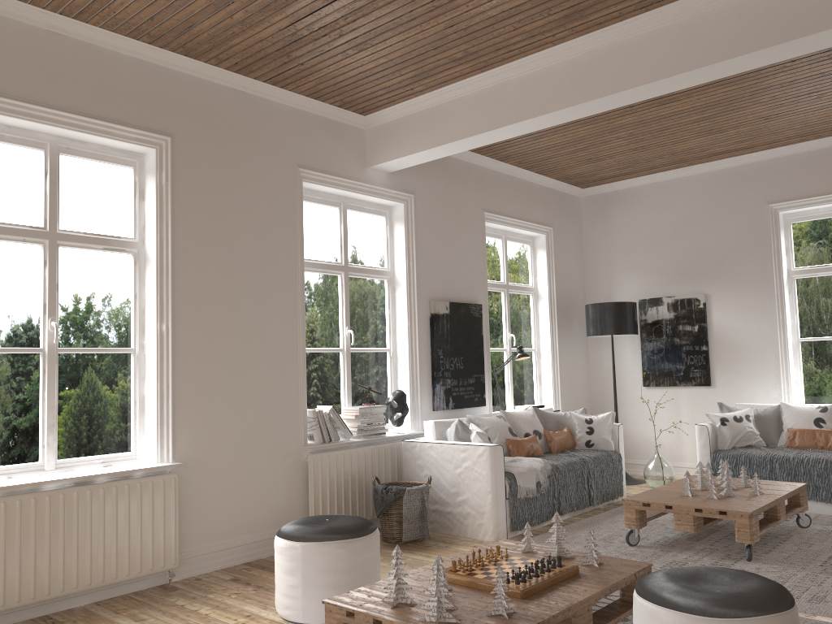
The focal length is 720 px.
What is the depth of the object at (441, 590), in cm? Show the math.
Endpoints: (437, 571), (453, 610)
Actual span ≈ 15.3 cm
Span in pixels = √((453 − 437)² + (610 − 571)²) = 42 px
Distance from the camera = focal length × actual span / span in pixels = 720 × 15.3 / 42 = 262.3 cm
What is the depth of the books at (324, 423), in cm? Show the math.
Endpoints: (319, 409), (327, 442)
Actual span ≈ 23.9 cm
Span in pixels = √((327 − 319)² + (442 − 409)²) = 34 px
Distance from the camera = focal length × actual span / span in pixels = 720 × 23.9 / 34 = 506.1 cm
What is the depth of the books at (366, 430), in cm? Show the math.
Endpoints: (351, 432), (386, 429)
Actual span ≈ 26.0 cm
Span in pixels = √((386 − 351)² + (432 − 429)²) = 35 px
Distance from the camera = focal length × actual span / span in pixels = 720 × 26.0 / 35 = 534.9 cm
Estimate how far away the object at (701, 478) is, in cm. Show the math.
Endpoints: (700, 461), (694, 490)
Actual span ≈ 19.6 cm
Span in pixels = √((700 − 694)² + (490 − 461)²) = 30 px
Distance from the camera = focal length × actual span / span in pixels = 720 × 19.6 / 30 = 470.4 cm
